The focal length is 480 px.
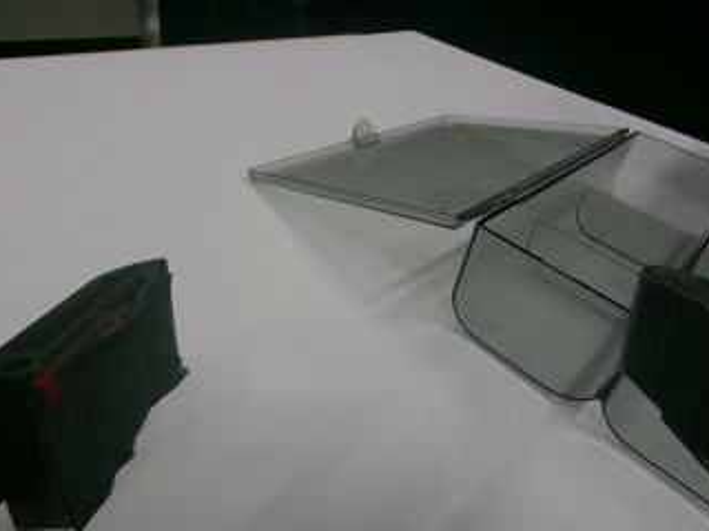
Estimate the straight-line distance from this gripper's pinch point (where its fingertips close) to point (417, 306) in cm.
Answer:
8.2

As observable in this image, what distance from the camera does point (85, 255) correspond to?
0.607 ft

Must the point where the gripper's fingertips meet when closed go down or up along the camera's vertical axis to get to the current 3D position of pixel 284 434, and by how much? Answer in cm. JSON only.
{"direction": "down", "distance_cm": 4.2}

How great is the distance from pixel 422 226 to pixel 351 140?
0.10 meters

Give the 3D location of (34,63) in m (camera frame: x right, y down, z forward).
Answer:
(-0.218, -0.138, 0.325)

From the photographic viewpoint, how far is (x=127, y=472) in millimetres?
123

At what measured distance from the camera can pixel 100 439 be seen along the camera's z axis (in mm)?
65

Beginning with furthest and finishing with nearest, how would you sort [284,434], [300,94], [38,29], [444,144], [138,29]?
[138,29]
[38,29]
[300,94]
[444,144]
[284,434]

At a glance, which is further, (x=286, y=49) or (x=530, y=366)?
(x=286, y=49)

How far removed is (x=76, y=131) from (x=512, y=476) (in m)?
0.27

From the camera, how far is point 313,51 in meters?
0.46

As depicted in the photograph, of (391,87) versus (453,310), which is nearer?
(453,310)

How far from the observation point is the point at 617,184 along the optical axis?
0.29 metres

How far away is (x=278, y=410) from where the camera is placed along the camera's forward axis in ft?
0.48

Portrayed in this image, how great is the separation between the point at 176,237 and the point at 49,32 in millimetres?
1772

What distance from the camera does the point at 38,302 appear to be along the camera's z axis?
0.535 feet

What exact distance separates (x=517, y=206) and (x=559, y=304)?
45 mm

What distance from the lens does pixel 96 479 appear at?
0.06 m

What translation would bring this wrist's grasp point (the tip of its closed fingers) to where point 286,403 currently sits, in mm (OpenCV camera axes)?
(-30, 35, 34)

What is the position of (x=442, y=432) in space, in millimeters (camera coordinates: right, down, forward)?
(27, 52, 148)

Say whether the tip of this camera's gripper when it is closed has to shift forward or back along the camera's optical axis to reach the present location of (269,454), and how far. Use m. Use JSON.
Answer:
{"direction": "forward", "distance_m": 0.020}

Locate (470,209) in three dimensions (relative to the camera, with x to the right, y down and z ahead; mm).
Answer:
(42, -20, 173)

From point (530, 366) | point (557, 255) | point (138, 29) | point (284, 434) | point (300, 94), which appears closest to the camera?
point (284, 434)

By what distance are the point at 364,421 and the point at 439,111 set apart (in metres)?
0.30

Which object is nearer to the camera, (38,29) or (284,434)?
(284,434)

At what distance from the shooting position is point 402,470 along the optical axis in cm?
13.6
